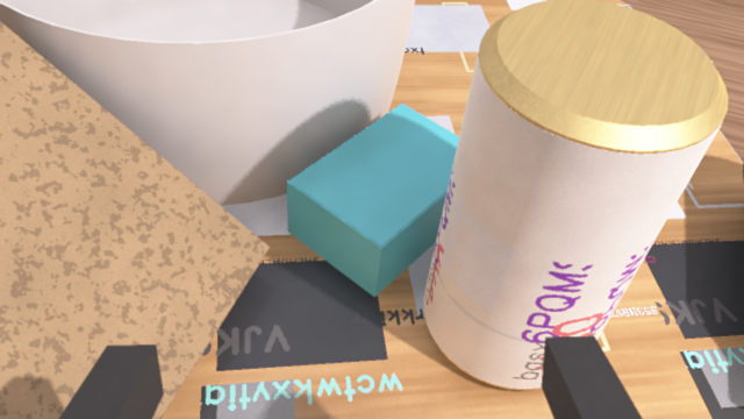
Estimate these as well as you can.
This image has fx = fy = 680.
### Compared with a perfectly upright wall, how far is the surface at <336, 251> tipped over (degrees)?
0

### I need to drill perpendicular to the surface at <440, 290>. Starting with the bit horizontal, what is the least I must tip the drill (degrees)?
0

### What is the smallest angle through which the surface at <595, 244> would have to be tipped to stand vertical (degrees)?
0

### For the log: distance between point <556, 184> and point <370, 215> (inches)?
4

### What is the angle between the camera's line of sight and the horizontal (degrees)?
46

